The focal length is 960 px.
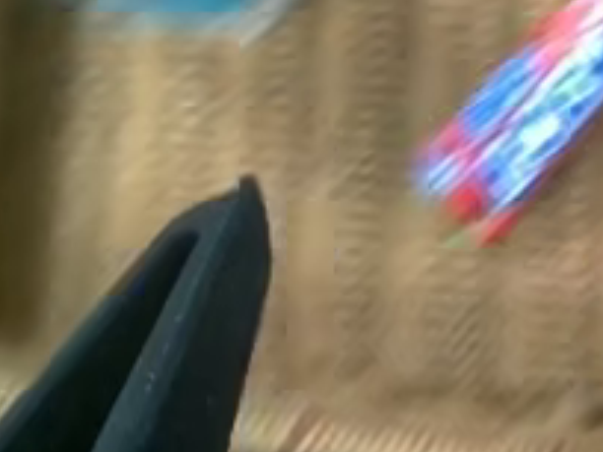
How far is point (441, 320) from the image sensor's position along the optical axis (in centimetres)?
26.4

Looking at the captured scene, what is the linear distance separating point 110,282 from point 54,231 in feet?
0.076

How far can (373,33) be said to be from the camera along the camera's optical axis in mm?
281

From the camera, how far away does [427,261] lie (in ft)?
0.879

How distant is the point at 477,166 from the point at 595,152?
0.140ft

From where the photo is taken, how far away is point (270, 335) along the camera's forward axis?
10.99 inches

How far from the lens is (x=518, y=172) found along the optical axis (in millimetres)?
232

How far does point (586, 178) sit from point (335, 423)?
10.2 cm

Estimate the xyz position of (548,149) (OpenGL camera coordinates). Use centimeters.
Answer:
(6.0, 1.9, -22.7)

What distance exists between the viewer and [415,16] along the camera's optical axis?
0.278 m

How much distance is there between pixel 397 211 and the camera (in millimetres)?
273

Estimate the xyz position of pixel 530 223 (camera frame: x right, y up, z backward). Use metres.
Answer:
(0.064, 0.001, -0.260)

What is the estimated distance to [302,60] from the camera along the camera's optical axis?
0.287 metres

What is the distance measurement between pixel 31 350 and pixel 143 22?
0.101 meters

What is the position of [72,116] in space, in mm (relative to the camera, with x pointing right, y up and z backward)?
(-65, 32, -307)

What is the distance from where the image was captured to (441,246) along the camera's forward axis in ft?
0.877
